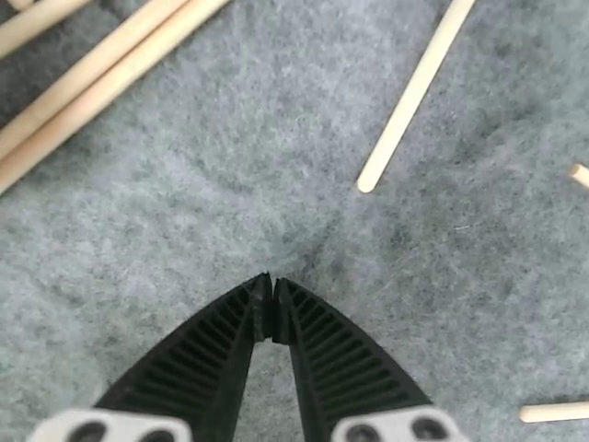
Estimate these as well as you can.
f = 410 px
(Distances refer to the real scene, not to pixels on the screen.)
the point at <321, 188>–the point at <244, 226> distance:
0.026 m
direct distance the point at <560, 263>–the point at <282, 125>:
0.107 m
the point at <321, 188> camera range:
0.128 m
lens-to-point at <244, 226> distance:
0.127 m
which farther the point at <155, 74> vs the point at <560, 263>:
the point at <560, 263>
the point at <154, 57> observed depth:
0.111 m
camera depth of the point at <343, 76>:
0.122 m
